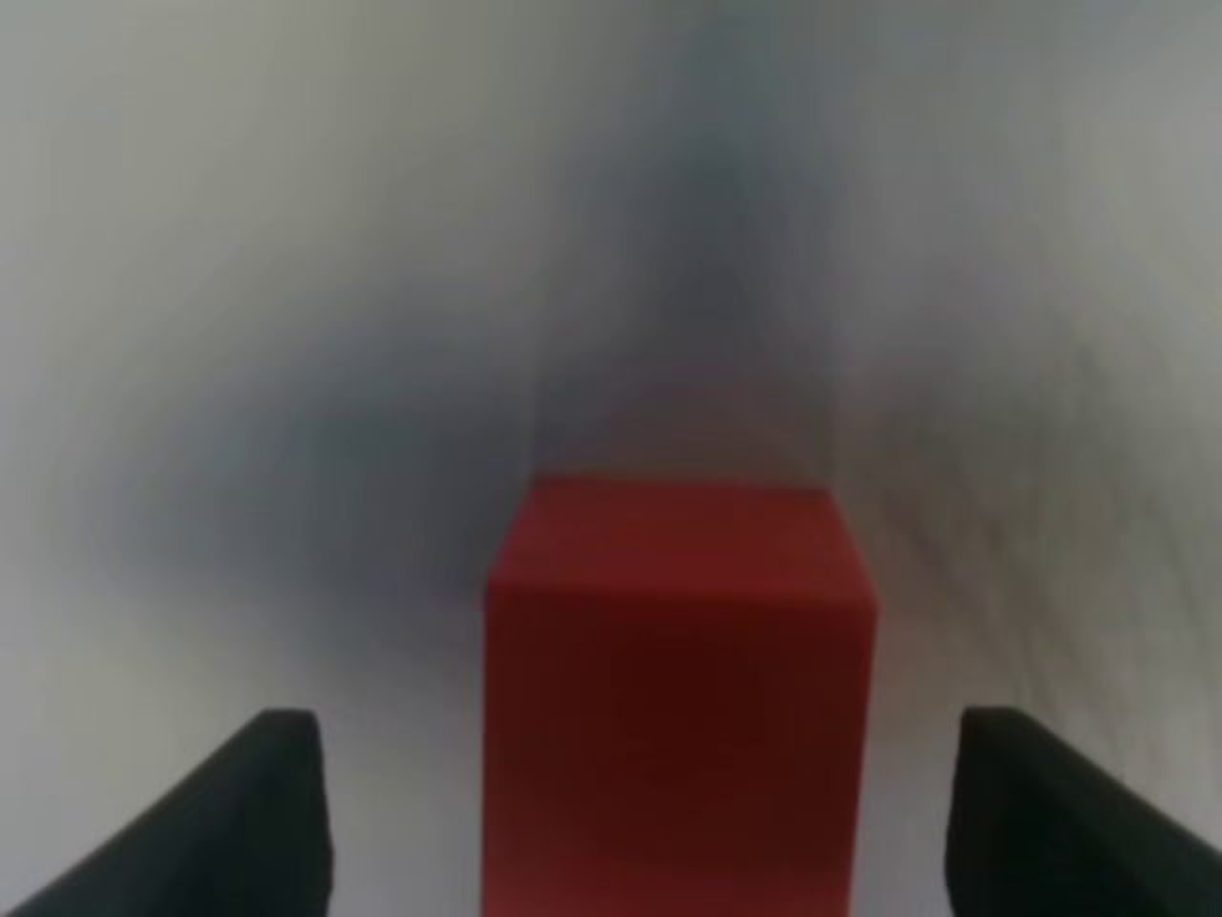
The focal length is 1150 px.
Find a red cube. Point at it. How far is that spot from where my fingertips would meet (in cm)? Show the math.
Where the fingertips would meet: pixel (653, 748), depth ≈ 12.4 cm
Red cube: pixel (680, 629), depth ≈ 11.8 cm
Forward = object depth - fingertip depth = 11.8 - 12.4 = -0.6 cm
Right of the fingertips ≈ 0.3 cm
Down from the fingertips ≈ -1.3 cm
Distance = sqrt(forward^2 + right^2 + down^2) = sqrt((-0.6)^2 + 0.3^2 + (-1.3)^2) = 1.5 cm
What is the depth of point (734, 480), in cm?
15.9
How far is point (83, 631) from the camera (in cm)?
17.2
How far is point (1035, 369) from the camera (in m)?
0.152
